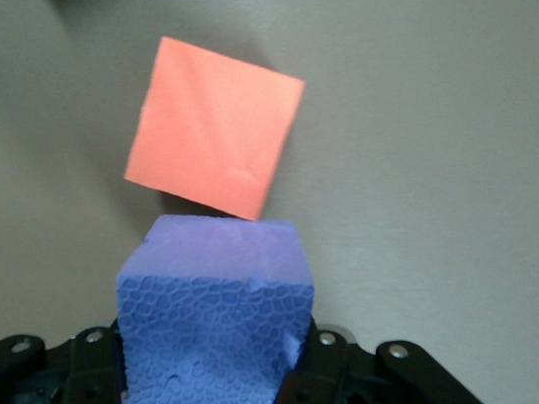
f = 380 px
Calculate the distance from the purple block at (214, 316) to the loose orange block at (215, 139). Reply in plain English.
=> Close to 0.072 m.
The loose orange block at (215, 139) is how far from the camera? Reply in plain English.
=> Roughly 0.159 m from the viewpoint.
Give your best guess for how wide the loose orange block at (215, 139) is. Reply in plain English.
=> Roughly 0.060 m.
At what distance from the camera does the purple block at (214, 316) appear? Reply in plain English.
=> Looks like 0.114 m.
